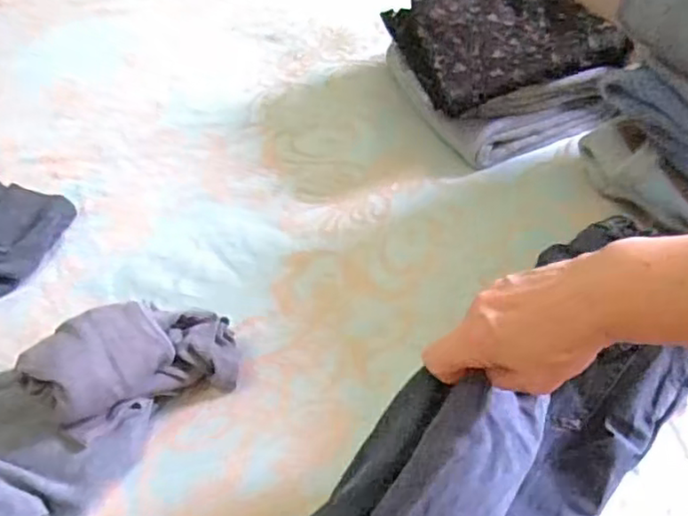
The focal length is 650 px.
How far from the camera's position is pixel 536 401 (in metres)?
0.477

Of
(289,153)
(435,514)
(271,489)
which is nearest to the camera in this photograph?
(435,514)

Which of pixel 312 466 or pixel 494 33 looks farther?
pixel 494 33

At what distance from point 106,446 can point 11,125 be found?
714 mm

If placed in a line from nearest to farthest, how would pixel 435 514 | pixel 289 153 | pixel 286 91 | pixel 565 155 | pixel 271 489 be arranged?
pixel 435 514, pixel 271 489, pixel 565 155, pixel 289 153, pixel 286 91

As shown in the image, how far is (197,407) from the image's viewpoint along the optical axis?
2.224ft

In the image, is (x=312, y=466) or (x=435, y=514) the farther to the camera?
(x=312, y=466)

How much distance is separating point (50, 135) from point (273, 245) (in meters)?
0.508

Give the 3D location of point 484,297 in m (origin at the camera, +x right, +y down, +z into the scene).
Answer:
(0.094, 0.027, 0.426)

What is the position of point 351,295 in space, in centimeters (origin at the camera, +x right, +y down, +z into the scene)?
(1.2, 4.2, 73.6)

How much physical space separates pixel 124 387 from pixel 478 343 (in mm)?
368

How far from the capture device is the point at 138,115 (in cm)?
110.0

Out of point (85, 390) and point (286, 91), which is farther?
point (286, 91)

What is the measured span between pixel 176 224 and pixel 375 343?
342 mm

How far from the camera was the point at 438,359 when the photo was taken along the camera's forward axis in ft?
1.443

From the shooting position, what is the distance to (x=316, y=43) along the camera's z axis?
1.117 meters

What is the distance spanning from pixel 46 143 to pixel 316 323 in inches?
24.28

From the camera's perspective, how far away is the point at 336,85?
3.353ft

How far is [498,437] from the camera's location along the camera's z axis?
17.50 inches

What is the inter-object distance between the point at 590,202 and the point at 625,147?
0.272 feet

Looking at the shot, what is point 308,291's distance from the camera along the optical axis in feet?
2.481

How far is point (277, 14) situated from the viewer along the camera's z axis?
1.211 m

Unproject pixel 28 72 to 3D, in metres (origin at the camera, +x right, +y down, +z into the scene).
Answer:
(-0.546, -0.325, 1.289)
